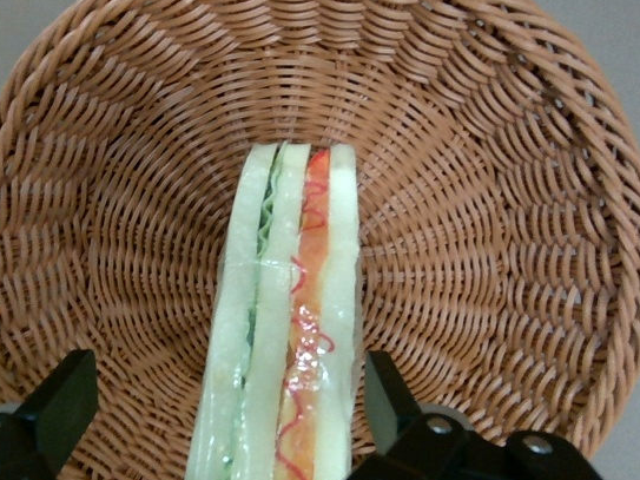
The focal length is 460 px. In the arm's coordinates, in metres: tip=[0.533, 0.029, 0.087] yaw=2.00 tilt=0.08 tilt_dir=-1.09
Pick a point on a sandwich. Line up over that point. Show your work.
Sandwich: at (289, 310)
Going straight down, the gripper lands at: (234, 357)
Offset right in the picture ≈ 0.020 m
Offset up in the picture ≈ 0.016 m
Picture right, in the arm's axes = (cos(yaw), sin(yaw)) = (cos(2.00), sin(2.00)) = (-0.416, 0.909)
Picture up, in the arm's axes = (-sin(yaw), cos(yaw)) = (-0.909, -0.416)
Move = offset right × picture right + offset up × picture up = 0.020 × (-0.416, 0.909) + 0.016 × (-0.909, -0.416) = (-0.023, 0.012) m
Goal = tip + move = (0.533, 0.029) + (-0.023, 0.012) = (0.510, 0.041) m
Distance to move = √((-0.023)² + 0.012²) = 0.026 m
Lined up before the move (within 0.02 m)? 0.026 ≥ 0.02, so no
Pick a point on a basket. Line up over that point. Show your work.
Basket: at (124, 158)
Going straight down, the gripper lands at: (234, 357)
Offset right in the picture ≈ -0.066 m
Offset up in the picture ≈ 0.067 m
Picture right, in the arm's axes = (cos(yaw), sin(yaw)) = (cos(2.00), sin(2.00)) = (-0.416, 0.909)
Picture up, in the arm's axes = (-sin(yaw), cos(yaw)) = (-0.909, -0.416)
Move = offset right × picture right + offset up × picture up = -0.066 × (-0.416, 0.909) + 0.067 × (-0.909, -0.416) = (-0.033, -0.088) m
Goal = tip + move = (0.533, 0.029) + (-0.033, -0.088) = (0.500, -0.059) m
Distance to move = √((-0.033)² + (-0.088)²) = 0.094 m
Lined up before the move (within 0.02 m)? 0.094 ≥ 0.02, so no
